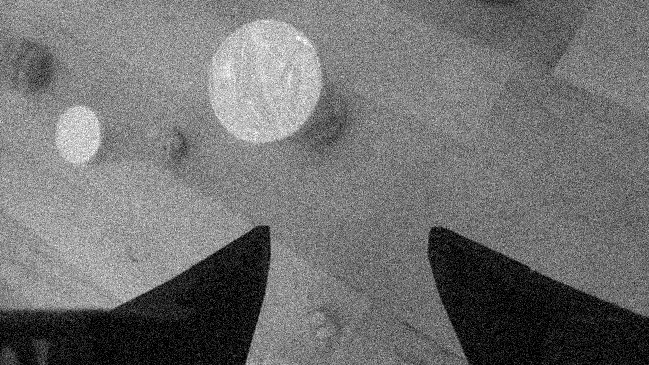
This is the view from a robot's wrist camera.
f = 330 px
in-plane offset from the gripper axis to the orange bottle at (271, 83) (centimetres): left: 2.9; up: 4.8
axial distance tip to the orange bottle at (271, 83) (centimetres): 2.6
